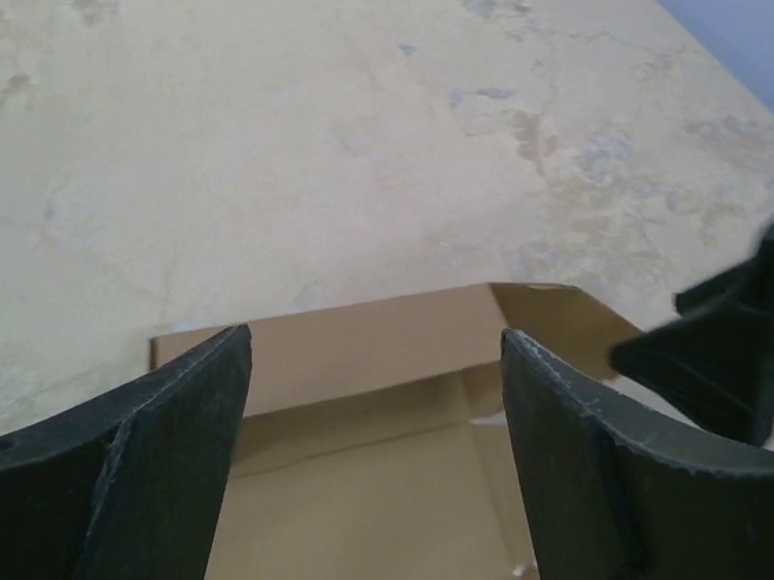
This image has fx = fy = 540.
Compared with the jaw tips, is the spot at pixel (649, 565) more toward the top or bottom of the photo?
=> bottom
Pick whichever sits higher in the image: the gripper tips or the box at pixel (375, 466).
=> the gripper tips
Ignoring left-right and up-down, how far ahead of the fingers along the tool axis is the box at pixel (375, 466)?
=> 4.2 cm
